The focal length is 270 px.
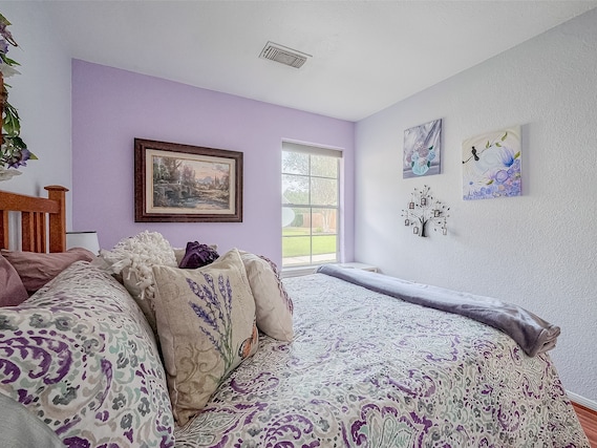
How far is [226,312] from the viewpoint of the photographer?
0.86 meters

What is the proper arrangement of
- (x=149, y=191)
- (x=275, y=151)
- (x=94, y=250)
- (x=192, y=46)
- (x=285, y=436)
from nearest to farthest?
(x=285, y=436) → (x=94, y=250) → (x=192, y=46) → (x=149, y=191) → (x=275, y=151)

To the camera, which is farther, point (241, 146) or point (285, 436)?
point (241, 146)

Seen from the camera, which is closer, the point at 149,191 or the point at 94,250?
the point at 94,250

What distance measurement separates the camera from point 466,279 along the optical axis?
2463 millimetres

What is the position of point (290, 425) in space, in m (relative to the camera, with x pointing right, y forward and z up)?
(-0.02, 0.68, -0.50)

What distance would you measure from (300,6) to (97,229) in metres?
2.34

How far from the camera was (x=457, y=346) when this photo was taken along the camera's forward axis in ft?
3.54

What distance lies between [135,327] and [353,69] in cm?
260

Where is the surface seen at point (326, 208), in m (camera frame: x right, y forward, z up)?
(0.38, 3.66, 0.21)

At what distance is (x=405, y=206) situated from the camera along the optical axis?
303 centimetres

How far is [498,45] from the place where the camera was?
6.96 feet

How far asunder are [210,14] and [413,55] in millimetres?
1586

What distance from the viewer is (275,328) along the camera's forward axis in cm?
113

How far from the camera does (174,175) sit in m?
2.63

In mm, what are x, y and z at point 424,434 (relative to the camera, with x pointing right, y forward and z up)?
(383, 838, -641)

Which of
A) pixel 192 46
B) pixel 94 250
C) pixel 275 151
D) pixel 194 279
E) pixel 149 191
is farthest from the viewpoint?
pixel 275 151

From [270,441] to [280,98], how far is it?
3003 millimetres

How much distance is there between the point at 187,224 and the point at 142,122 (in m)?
1.01

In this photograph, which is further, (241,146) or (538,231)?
(241,146)

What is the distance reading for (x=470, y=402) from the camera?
96 cm

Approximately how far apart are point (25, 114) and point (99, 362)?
1.70 meters

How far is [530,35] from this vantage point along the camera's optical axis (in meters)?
2.01
